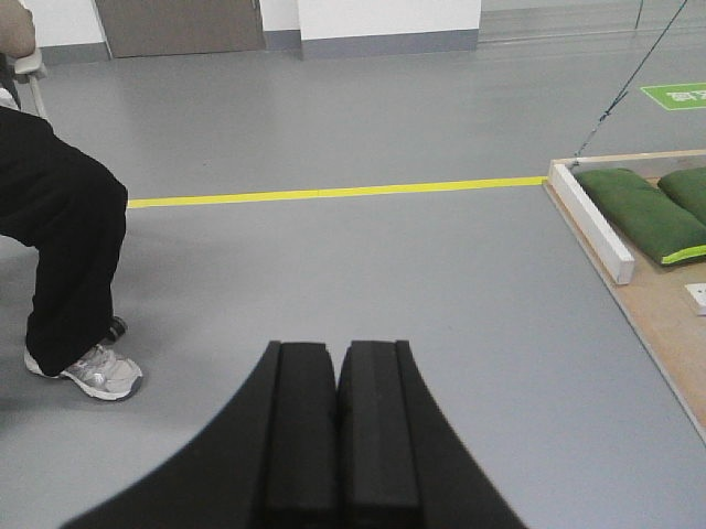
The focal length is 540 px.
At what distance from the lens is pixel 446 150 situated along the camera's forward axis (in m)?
2.10

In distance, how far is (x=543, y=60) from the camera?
9.209 feet

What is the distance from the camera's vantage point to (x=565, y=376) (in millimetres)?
1202

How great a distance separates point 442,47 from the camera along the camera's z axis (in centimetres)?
303.6

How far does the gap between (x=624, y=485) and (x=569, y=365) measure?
285 millimetres

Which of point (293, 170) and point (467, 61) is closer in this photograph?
point (293, 170)

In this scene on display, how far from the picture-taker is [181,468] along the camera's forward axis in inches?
3.43

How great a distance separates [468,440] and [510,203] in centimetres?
90.2

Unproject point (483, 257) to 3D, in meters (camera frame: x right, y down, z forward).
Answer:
(0.413, 0.048, 1.556)

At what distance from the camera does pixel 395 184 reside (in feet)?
6.30

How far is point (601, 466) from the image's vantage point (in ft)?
3.38

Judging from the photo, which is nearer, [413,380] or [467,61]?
[413,380]

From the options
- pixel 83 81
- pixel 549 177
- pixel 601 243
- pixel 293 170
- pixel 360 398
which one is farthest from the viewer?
pixel 83 81

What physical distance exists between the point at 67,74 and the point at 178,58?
2.024 feet

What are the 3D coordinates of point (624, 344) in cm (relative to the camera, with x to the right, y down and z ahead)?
(65.9, 24.0, 126.4)

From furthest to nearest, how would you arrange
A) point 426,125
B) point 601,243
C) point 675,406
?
point 426,125
point 601,243
point 675,406

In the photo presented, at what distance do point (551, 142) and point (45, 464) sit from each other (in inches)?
74.87

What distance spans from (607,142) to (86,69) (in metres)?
2.77

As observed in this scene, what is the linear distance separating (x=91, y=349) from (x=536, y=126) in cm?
181.7

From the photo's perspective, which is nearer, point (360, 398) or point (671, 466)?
point (360, 398)

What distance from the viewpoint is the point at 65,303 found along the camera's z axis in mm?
1107

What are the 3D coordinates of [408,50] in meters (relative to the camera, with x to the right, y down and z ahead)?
(0.388, -1.063, 3.044)

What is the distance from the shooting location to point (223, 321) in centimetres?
141.5
